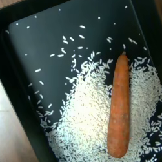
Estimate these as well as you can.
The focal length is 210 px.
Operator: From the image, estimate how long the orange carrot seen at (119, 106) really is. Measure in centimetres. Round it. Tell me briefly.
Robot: In real life, the orange carrot seen at (119, 106) is about 13 cm long.
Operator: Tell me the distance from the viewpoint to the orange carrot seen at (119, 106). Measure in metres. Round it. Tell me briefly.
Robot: In this image, the depth of the orange carrot seen at (119, 106) is roughly 0.26 m.
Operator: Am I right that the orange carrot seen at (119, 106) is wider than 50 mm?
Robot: No
